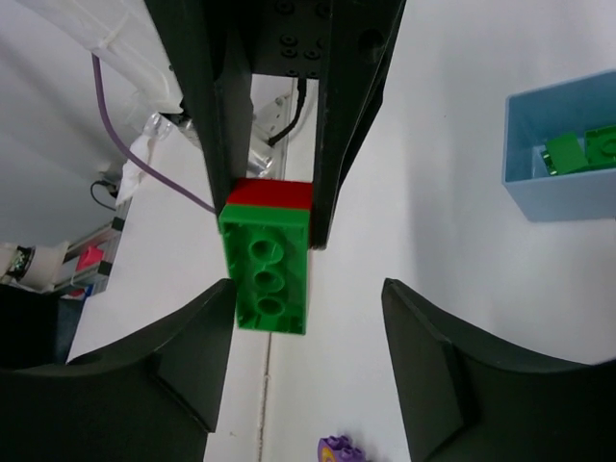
Since the purple lego at (334,448) won't move, the blue container at (542,115) must go to the left in the image to meet it.
Sliding the green lego at (266,243) over to the blue container at (542,115) would move it in the image in this vertical direction: up.
In image coordinates, the gripper lies on the following side of the green lego at (266,243): right.
Pushing the green lego at (266,243) to the blue container at (542,115) moves it, in depth from the camera, farther
toward the green lego at (266,243), the camera-relative depth direction for the purple lego at (334,448): closer
Toward the blue container at (542,115), the purple lego at (334,448) must move in the image in this vertical direction: up.
